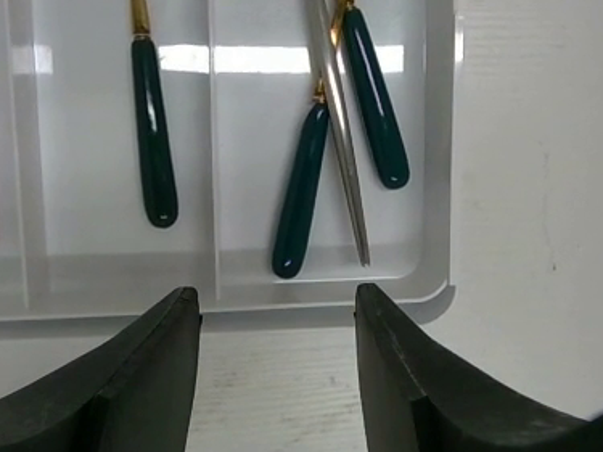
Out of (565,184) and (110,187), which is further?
(565,184)

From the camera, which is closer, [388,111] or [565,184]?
[388,111]

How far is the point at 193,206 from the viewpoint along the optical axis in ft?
0.973

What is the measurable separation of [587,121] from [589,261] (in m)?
0.073

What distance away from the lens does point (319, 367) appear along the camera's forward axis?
1.064 ft

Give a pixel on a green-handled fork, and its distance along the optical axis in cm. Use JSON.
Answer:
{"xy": [139, 5], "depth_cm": 27.6}

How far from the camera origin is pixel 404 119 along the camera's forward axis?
0.993 ft

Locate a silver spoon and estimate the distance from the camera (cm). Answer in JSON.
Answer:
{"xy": [320, 20], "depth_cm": 28.4}

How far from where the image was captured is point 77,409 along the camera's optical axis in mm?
79

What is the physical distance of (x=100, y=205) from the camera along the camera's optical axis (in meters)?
0.291

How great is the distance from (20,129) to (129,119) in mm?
48

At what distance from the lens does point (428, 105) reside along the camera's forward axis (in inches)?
11.80

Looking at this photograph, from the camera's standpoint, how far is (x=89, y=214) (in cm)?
29.1

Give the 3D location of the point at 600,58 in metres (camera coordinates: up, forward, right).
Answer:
(0.084, 0.315, 0.149)

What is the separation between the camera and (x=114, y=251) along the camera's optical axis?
0.296m

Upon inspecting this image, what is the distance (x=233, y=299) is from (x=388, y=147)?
0.326ft

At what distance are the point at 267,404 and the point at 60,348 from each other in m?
0.106

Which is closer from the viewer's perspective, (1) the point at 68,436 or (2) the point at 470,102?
(1) the point at 68,436

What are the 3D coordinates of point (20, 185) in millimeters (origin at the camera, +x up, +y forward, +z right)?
(18, 282, -126)
